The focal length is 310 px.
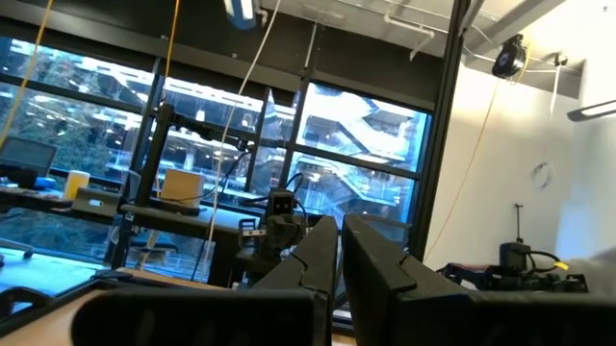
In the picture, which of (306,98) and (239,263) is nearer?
(239,263)

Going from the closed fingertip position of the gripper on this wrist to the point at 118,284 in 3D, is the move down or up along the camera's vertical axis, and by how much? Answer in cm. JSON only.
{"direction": "down", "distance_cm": 23.5}

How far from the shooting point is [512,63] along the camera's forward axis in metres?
2.945

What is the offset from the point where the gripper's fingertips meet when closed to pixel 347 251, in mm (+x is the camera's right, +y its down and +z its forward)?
(1, 4, -15)

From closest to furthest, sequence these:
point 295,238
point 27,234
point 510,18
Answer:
point 295,238, point 510,18, point 27,234

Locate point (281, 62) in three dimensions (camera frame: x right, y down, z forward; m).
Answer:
(-0.320, -1.236, 3.392)

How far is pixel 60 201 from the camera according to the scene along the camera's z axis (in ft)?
5.978

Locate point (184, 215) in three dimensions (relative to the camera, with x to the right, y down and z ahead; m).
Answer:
(-0.473, 0.148, 1.163)

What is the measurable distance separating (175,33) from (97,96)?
1.091 metres

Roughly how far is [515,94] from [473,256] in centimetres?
176.4

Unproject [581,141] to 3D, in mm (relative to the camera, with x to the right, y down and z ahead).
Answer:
(2643, -337, 3009)

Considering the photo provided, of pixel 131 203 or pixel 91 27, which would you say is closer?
pixel 131 203

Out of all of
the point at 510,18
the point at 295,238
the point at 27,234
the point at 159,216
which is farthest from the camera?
the point at 27,234

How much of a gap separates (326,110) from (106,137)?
2.418 metres

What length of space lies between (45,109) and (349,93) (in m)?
3.300

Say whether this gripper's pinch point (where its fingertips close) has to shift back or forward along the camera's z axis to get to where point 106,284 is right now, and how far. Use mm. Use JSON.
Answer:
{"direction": "forward", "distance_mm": 607}

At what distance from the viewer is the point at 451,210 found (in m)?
3.198

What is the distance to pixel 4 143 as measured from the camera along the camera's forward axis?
10.365 feet

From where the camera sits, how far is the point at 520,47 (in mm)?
2926

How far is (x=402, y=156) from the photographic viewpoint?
139.54 inches

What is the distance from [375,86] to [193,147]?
2.030m

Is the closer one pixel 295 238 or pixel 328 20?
pixel 295 238

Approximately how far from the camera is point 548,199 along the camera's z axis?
3.156 meters

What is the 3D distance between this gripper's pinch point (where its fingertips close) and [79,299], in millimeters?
759

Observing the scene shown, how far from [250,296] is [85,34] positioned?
169.02 inches

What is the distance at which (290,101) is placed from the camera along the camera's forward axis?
343.2 centimetres

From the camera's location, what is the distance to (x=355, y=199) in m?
3.506
